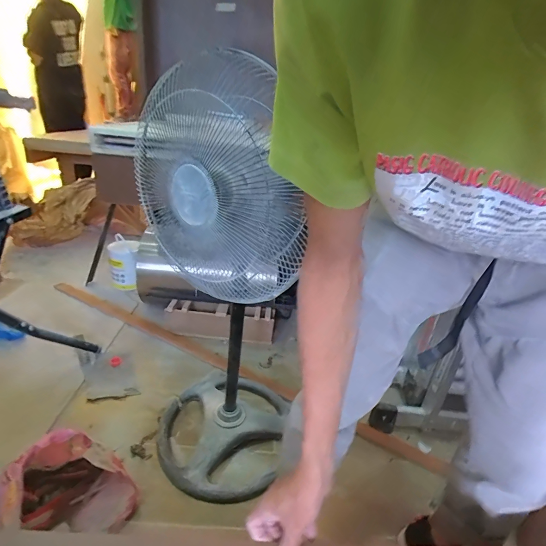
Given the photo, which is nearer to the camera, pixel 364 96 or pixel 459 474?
pixel 364 96

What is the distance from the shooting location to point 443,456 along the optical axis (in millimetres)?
992

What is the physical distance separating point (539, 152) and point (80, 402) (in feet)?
4.04

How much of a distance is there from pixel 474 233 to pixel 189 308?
1233 millimetres

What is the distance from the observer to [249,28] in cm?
123.7

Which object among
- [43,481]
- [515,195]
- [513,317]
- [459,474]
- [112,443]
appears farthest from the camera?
[112,443]

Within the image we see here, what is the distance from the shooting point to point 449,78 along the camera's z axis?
184 mm

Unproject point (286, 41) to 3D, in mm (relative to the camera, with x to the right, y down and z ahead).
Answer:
(9, -153, 222)

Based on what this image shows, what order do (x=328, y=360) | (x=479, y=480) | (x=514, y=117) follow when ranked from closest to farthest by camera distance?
(x=514, y=117) < (x=328, y=360) < (x=479, y=480)

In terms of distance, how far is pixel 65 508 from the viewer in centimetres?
74.6

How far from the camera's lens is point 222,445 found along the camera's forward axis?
911mm

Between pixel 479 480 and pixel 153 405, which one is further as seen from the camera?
pixel 153 405

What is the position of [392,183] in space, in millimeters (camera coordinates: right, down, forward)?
(92, -69, 258)

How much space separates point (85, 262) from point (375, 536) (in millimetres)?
1737

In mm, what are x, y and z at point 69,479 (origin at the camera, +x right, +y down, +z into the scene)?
(-486, 491, 799)

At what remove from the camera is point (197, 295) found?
4.669ft

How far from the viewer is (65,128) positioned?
2076mm

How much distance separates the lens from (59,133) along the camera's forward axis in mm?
2012

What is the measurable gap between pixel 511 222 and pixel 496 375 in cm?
35.3

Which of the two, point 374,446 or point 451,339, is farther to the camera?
point 374,446

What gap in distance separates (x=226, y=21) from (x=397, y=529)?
65.73 inches

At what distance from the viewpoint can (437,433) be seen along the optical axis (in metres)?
1.03

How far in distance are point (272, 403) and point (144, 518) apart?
489 mm
